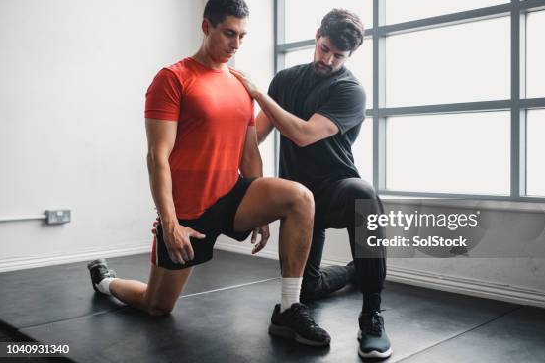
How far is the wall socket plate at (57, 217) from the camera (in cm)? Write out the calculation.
Opposite edges: (44, 217), (71, 216)
True size ≈ 17.4 cm
Size in the image = √((71 - 44)² + (217 - 216)²) = 27 px
Focal length ≈ 560 px
Distance from the camera = focal length · true size / size in the image = 560 · 17.4 / 27 = 360.9 cm
